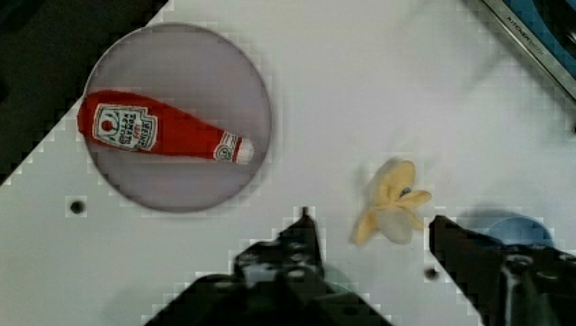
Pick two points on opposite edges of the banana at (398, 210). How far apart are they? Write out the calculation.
Physical span ≈ 7.6 cm
Endpoints: (374, 197), (423, 225)
Apparent span = √((423 − 374)² + (225 − 197)²) = 56 px
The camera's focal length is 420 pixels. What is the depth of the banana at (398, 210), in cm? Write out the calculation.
Depth = focal length × physical span / apparent span = 420 × 7.6 / 56 = 57.0 cm
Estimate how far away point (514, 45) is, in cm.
57.9
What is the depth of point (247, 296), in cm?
10.5
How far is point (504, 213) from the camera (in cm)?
57.3
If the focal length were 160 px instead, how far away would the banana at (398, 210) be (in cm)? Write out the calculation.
Depth = focal length × physical span / apparent span = 160 × 7.6 / 56 = 21.7 cm
